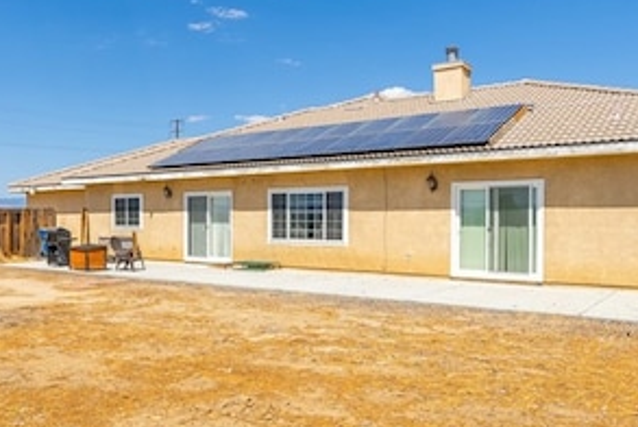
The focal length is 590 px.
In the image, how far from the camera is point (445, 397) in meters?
5.21

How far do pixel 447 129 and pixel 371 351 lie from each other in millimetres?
8335

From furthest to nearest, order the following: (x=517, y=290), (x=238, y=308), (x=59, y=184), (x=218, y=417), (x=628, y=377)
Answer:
(x=59, y=184) > (x=517, y=290) > (x=238, y=308) > (x=628, y=377) > (x=218, y=417)

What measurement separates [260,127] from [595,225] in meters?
10.7

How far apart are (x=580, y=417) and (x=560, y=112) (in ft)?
35.8

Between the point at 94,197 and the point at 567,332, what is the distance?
1526cm

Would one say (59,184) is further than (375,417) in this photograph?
Yes

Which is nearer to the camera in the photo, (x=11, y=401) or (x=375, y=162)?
(x=11, y=401)

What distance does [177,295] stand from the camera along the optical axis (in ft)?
35.5

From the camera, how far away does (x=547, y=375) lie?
6.05 m

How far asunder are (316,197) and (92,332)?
27.2 feet

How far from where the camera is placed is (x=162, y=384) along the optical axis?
520 cm

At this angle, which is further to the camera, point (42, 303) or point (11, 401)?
point (42, 303)

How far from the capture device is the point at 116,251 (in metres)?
15.4

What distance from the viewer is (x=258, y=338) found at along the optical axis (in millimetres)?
7287

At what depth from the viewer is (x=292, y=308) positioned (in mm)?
9626

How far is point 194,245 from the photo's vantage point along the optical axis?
662 inches

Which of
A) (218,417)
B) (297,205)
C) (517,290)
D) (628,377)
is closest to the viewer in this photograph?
(218,417)

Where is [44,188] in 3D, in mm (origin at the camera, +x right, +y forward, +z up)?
(-9840, 19582, 891)

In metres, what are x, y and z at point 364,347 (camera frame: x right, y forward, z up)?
(0.46, 6.99, -1.56)

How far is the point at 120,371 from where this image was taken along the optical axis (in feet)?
18.3

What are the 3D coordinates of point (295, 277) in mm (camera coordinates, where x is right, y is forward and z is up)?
(-639, 13302, -1458)

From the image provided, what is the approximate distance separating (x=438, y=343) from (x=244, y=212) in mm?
9255
